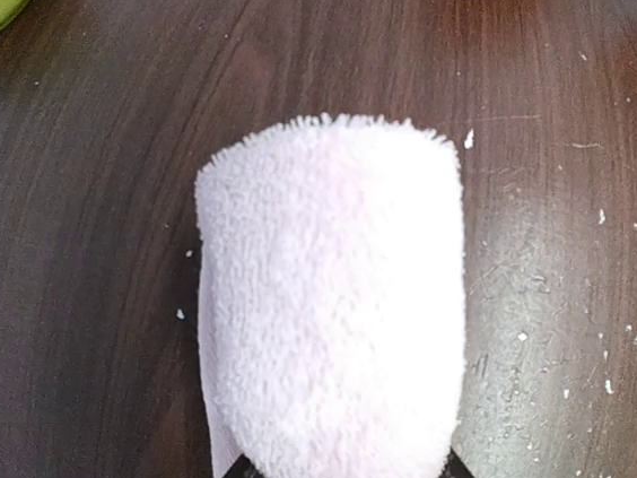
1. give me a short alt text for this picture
pale fluffy towel on a scuffed dark wood surface
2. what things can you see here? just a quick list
folded or rolled towel, dark wooden surface, bit of something green, dark gripper tips
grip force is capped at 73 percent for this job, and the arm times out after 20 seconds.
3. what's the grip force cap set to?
73 percent
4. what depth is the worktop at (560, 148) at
5.2 in, roughly.
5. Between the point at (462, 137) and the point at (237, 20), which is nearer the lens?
The point at (462, 137) is closer to the camera.
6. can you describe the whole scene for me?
a pale pinkish-white fluffy towel, folded or rolled up, sits on a dark brown wood-grain surface. the surface is shiny on the right and has scratches and small white specks. a bit of something green pokes in at the top left corner, and dark tips show at the bottom edge.
